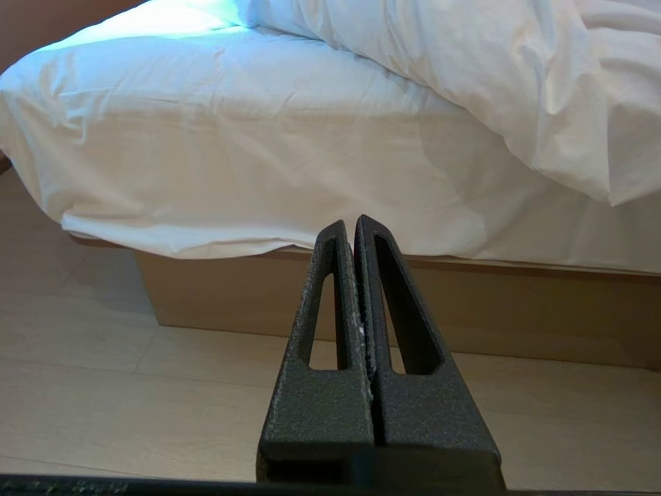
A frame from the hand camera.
<question>Camera-to-spot at pixel 467,211 range? A rough figure will do. Say it as you would aloud.</question>
<answer>Sixty-five centimetres</answer>
<question>depth from camera for the spot at pixel 458,123
A rough figure will do. Say it as you would aloud.</question>
<answer>Fifty-nine centimetres</answer>
<question>How far apart are the spot at pixel 69,339 and the spot at pixel 644,188 in real space, point to point? A rough figure will do. Say it as you would aloud.</question>
<answer>One hundred eight centimetres</answer>
<question>Can you tell how far the spot at pixel 171,187 is from the camera? A rough figure will do. Say it as you would aloud.</question>
<answer>Seventy-one centimetres</answer>
